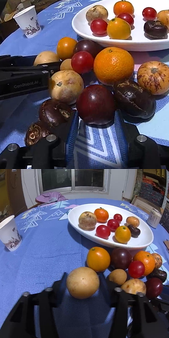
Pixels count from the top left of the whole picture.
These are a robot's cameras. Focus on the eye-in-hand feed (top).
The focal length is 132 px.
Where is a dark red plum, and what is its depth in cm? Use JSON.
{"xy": [95, 104], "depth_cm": 10.9}
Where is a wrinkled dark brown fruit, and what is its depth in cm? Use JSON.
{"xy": [54, 113], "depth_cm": 10.9}
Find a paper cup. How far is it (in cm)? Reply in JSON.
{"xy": [28, 24], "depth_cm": 31.6}
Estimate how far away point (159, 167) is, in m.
0.049
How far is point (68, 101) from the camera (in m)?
0.143
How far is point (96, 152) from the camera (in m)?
0.114
